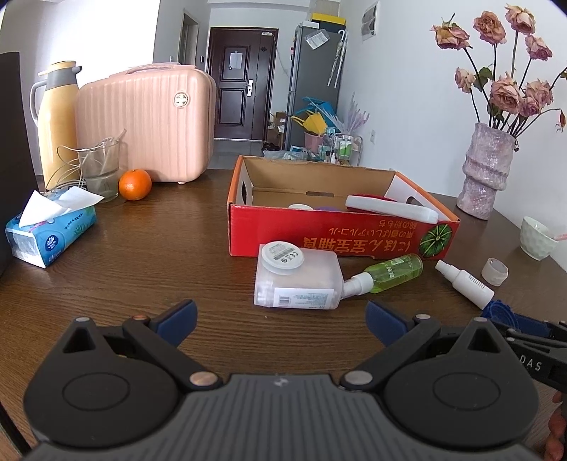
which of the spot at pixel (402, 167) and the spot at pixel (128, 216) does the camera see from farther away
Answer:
the spot at pixel (402, 167)
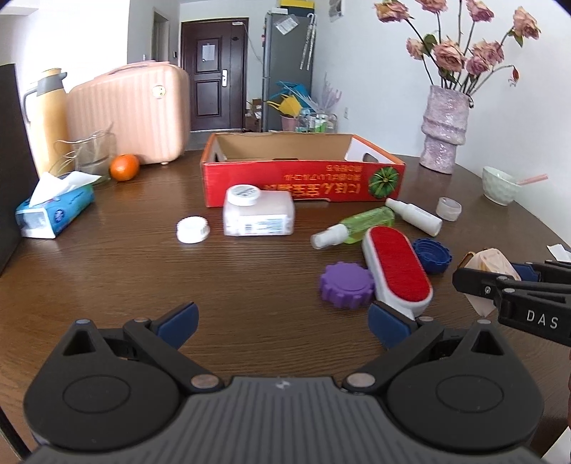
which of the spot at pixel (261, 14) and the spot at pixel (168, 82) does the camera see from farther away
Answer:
the spot at pixel (261, 14)
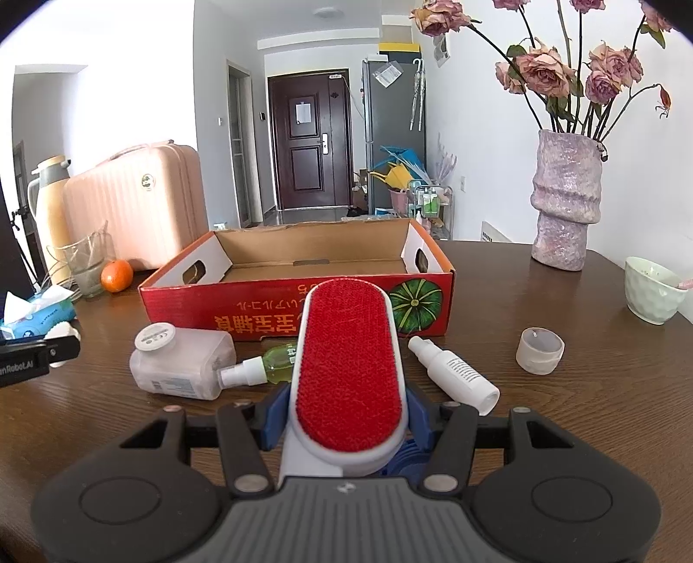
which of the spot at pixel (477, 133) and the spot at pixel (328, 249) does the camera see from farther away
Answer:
the spot at pixel (477, 133)
